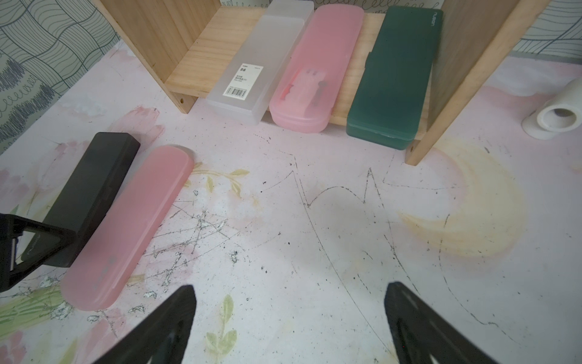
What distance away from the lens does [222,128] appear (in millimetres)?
353

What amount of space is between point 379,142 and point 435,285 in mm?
155

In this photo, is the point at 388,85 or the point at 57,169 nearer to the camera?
the point at 388,85

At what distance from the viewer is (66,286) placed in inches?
9.91

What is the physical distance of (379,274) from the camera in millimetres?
230

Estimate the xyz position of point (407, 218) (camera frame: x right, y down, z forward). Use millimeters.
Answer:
(148, 46, 252)

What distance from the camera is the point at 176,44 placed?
0.324 meters

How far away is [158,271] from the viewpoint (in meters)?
0.263

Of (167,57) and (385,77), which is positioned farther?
(167,57)

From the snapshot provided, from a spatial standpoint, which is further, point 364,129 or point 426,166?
point 426,166

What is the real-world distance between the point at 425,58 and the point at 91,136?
21.86 inches

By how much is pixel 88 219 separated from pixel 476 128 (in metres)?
0.561

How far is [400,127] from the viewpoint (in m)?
0.202

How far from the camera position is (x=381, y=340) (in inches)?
8.08

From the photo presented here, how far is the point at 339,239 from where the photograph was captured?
25.1 centimetres

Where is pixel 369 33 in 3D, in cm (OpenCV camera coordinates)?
(11.9, -19.6, 29.6)

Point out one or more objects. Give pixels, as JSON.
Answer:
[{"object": "clear case", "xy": [252, 62]}]

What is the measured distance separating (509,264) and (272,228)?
264mm
